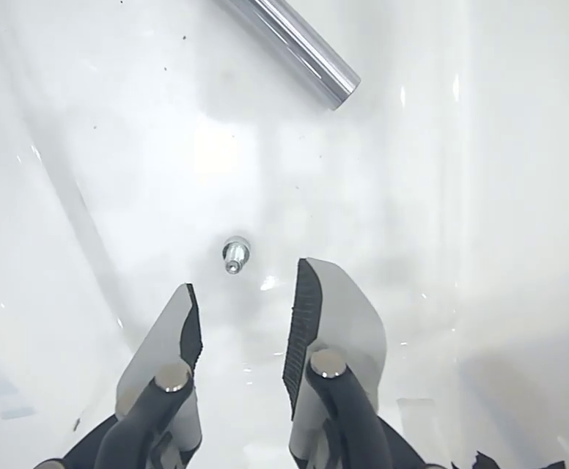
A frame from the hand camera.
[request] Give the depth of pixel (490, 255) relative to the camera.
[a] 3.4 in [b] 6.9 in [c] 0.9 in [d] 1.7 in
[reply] b
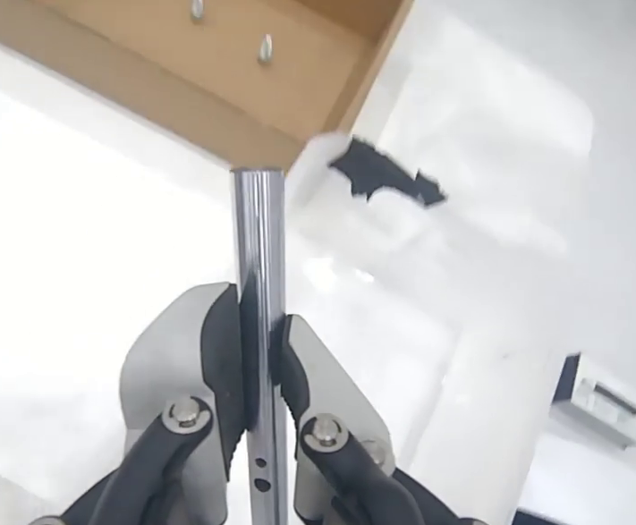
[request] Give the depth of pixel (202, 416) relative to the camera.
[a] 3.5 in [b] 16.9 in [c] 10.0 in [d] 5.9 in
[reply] a
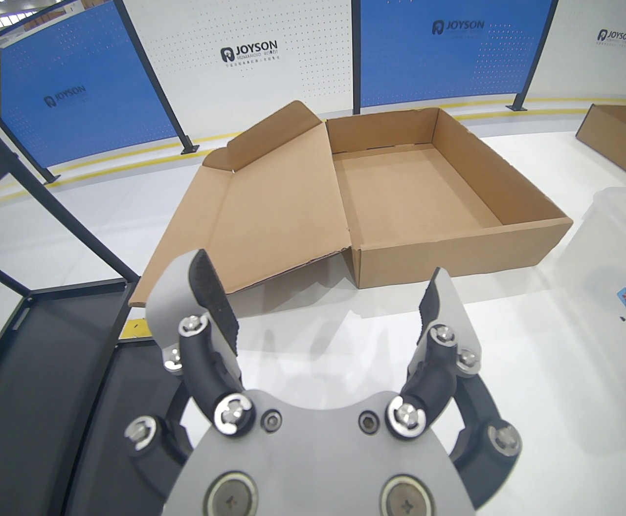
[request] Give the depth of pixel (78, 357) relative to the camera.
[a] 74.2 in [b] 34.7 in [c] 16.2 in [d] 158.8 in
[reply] c
